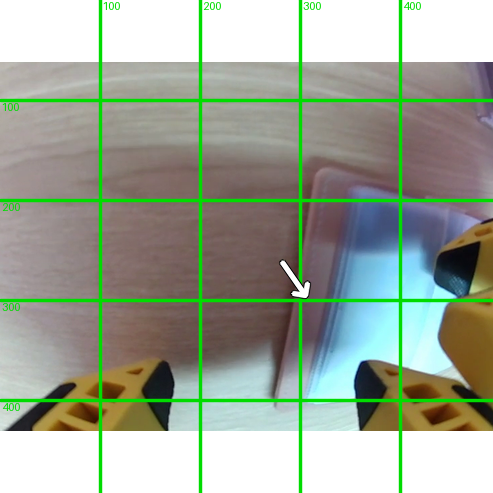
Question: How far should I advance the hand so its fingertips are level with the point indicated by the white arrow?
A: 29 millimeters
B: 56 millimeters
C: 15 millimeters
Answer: A

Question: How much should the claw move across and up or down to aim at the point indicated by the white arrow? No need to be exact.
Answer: 16 millimeters to the right, 13 millimeters up

